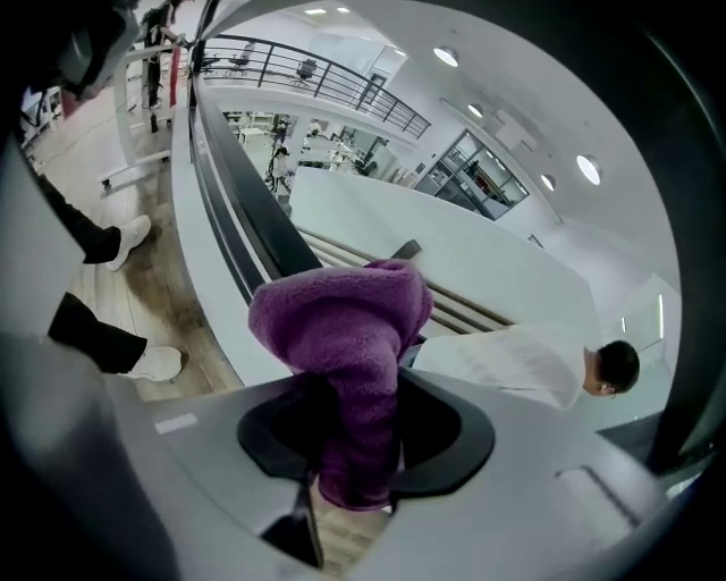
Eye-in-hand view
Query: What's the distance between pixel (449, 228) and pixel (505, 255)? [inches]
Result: Estimated: 20.1 in.
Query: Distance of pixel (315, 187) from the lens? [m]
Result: It's 2.183 m away.
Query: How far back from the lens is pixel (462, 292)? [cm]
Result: That's 145.5 cm.
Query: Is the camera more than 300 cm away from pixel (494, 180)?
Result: yep
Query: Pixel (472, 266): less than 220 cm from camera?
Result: yep
